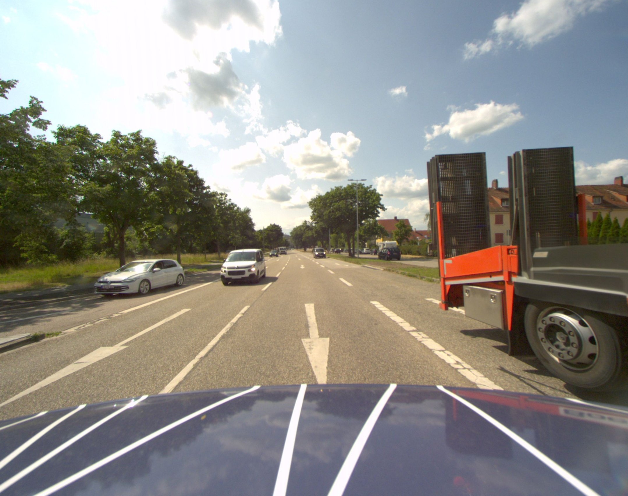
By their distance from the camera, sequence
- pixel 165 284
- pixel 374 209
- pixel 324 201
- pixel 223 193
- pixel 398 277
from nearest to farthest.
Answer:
pixel 165 284 < pixel 398 277 < pixel 374 209 < pixel 324 201 < pixel 223 193

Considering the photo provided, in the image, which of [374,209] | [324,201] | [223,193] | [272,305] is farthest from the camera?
[223,193]

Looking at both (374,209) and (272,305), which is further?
(374,209)

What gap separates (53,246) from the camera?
3047cm

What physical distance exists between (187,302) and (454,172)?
8.76 metres

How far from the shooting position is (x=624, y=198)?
40.4m

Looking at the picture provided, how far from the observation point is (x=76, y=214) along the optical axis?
15080mm

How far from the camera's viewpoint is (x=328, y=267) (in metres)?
23.6

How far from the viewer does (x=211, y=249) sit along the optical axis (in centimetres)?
7379

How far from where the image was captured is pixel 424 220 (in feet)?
196

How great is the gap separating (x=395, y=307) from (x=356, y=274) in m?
9.19

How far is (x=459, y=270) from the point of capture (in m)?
4.10

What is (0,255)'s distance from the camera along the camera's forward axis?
2351 cm

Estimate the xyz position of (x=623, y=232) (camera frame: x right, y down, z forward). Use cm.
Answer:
(2146, -103, 1924)

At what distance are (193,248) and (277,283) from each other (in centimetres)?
6221

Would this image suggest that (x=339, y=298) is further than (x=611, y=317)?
Yes

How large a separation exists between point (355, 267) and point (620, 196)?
46.7 m

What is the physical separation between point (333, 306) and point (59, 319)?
7.77 meters

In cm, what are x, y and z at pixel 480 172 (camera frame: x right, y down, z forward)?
(292, -132, 478)

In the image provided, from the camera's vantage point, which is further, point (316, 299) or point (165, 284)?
point (165, 284)

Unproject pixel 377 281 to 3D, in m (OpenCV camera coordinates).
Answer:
(3.00, 1.61, 12.71)

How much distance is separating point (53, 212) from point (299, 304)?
14504mm

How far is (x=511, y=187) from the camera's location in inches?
200
